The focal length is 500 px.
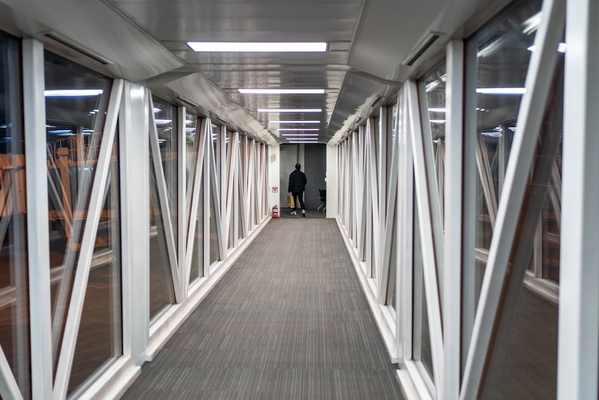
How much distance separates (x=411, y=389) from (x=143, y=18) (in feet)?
9.51

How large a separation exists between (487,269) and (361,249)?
5.64m

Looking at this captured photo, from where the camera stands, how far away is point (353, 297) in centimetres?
616

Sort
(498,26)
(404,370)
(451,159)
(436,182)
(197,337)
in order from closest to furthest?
(498,26), (451,159), (436,182), (404,370), (197,337)

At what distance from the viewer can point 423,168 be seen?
3352mm

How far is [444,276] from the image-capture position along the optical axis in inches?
106

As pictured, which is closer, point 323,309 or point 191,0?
point 191,0

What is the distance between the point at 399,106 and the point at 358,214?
4.14m

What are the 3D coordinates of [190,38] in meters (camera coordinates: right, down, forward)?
(-0.70, -1.03, 3.20)

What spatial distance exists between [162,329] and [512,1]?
3914 mm

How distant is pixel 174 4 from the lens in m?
2.50

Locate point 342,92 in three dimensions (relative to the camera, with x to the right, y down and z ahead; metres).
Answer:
(0.47, -1.16, 5.42)

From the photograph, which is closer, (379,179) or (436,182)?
(436,182)

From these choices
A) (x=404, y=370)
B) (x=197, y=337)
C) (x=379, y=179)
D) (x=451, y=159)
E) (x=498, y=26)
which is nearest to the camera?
(x=498, y=26)

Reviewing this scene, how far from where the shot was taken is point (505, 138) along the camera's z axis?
2.03m

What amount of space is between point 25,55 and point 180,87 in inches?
77.6

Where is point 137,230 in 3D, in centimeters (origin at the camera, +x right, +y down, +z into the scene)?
(-130, 25, 403)

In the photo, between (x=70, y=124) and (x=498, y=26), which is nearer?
(x=498, y=26)

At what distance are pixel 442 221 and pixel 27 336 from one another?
7.84 ft

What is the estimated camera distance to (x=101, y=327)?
3.92 metres

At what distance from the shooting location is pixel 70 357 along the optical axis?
2.99m

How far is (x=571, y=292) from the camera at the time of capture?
1316mm

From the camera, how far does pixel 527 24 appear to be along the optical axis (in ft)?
5.98
